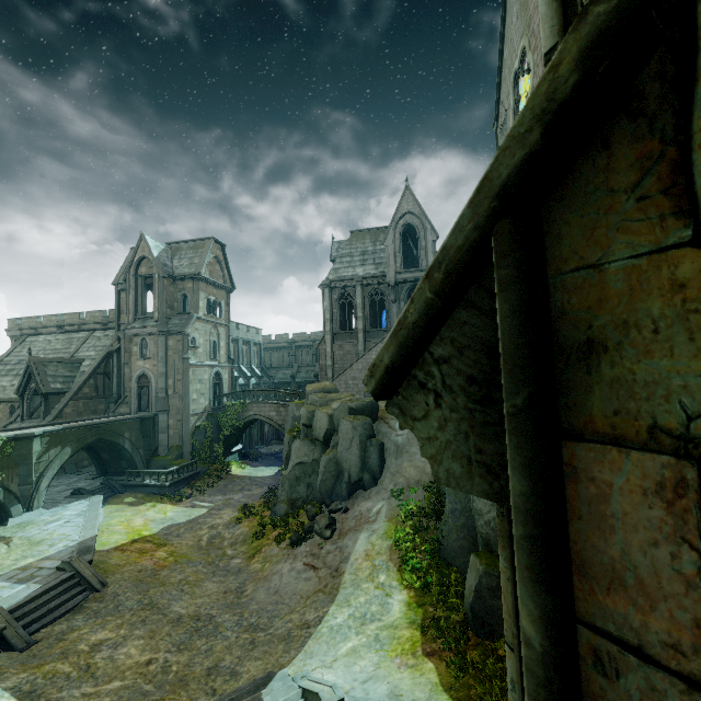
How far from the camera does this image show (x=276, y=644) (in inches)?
449

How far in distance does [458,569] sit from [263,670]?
7.01m

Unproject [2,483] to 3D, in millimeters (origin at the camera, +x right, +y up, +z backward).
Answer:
(-19503, -7463, -19656)

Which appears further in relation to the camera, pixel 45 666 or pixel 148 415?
pixel 148 415

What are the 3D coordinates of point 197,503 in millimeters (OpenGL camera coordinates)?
(-11144, -11144, -25562)

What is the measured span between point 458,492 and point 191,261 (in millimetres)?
32662

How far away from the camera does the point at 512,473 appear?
2.28ft

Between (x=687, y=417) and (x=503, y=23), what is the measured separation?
99.3ft

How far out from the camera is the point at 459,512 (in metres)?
13.4

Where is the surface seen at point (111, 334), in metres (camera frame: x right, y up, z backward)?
(-25.61, 1.70, -37.50)

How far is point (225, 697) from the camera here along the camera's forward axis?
30.7ft

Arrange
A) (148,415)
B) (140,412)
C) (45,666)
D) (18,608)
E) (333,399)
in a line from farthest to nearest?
(140,412) → (148,415) → (333,399) → (18,608) → (45,666)

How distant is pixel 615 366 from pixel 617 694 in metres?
0.56

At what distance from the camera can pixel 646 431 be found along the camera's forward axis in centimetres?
57

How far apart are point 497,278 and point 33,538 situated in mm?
25514

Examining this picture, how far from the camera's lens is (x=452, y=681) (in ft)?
28.6

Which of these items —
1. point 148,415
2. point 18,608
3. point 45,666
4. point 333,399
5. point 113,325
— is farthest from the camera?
point 113,325

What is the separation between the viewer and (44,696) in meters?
9.41

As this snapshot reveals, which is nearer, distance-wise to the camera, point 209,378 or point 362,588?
point 362,588

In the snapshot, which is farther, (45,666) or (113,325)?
(113,325)

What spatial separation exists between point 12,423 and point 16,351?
42.2ft

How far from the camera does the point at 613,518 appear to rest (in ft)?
1.98

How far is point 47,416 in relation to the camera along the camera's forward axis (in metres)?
30.2
